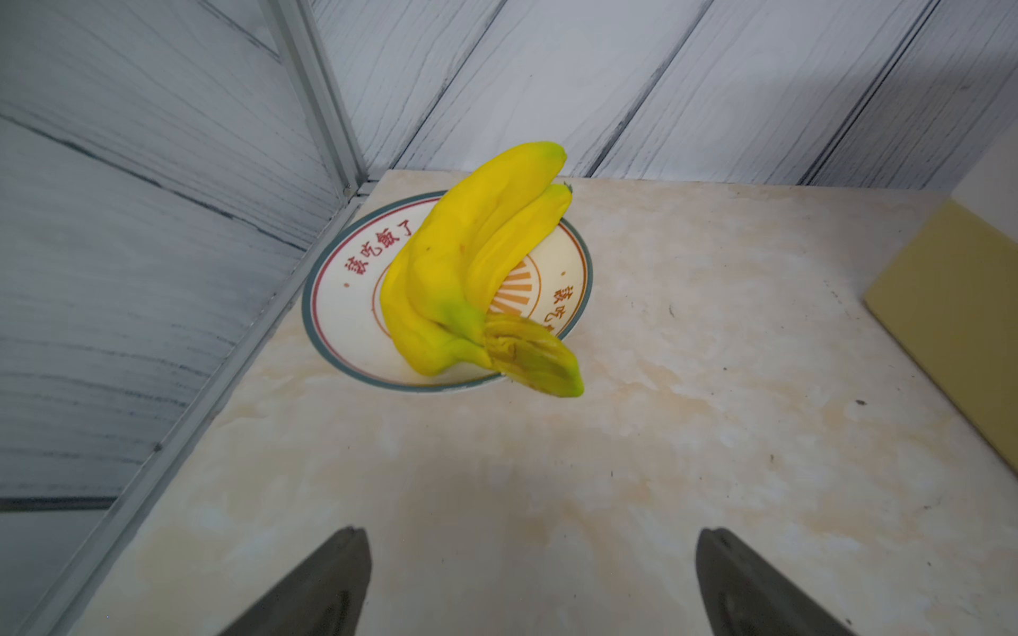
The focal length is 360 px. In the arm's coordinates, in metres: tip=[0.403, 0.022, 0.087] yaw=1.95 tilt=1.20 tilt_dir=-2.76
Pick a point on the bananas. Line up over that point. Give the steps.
Bananas: pixel (468, 264)
Where the gripper would land: (522, 593)
Error right in the image ≈ -0.030 m
Error up in the image ≈ 0.146 m
Image right, in the arm's axes = (cos(yaw), sin(yaw)) = (cos(1.95), sin(1.95)) = (-0.370, 0.929)
Image up, in the arm's axes = (-sin(yaw), cos(yaw)) = (-0.929, -0.370)
Move = error right · image right + error up · image up = -0.030 · (-0.370, 0.929) + 0.146 · (-0.929, -0.370) = (-0.125, -0.082) m
Target = tip + move = (0.403, 0.022) + (-0.125, -0.082) = (0.278, -0.060) m
Distance to move = √((-0.125)² + (-0.082)²) = 0.149 m
Already lined up (within 0.02 m)? 0.149 ≥ 0.02, so no
